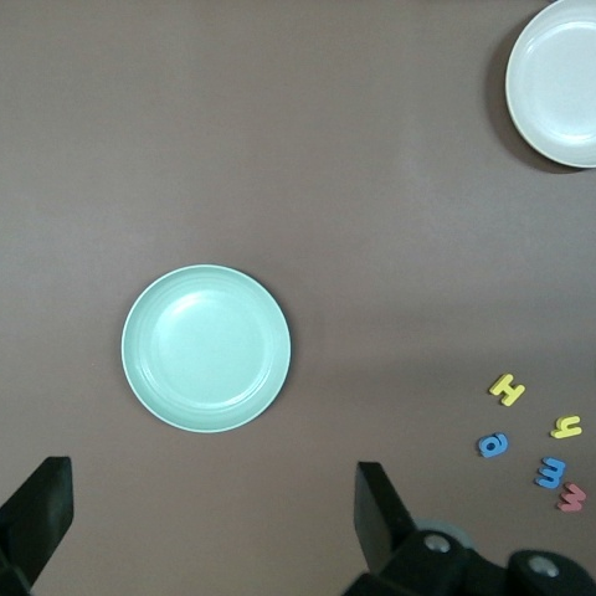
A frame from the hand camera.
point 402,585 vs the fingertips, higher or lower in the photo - Lower.
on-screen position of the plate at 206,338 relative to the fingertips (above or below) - Above.
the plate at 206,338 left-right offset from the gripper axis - 3.7 cm to the left.
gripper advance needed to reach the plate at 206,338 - 42.5 cm.
